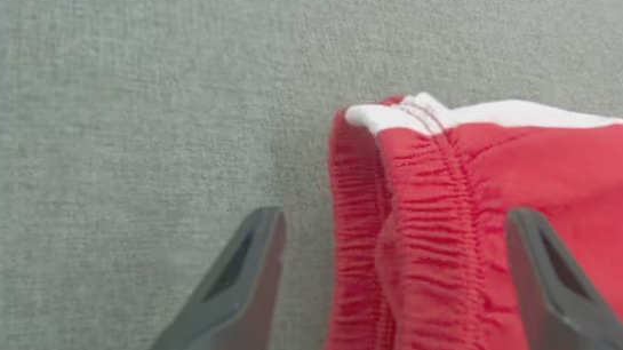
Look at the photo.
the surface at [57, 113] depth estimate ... 16.1 cm.
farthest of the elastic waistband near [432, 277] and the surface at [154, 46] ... The surface at [154, 46].
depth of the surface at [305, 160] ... 18.9 cm.
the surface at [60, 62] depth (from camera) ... 16.7 cm.
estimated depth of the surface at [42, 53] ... 16.6 cm.
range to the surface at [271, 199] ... 17.8 cm.
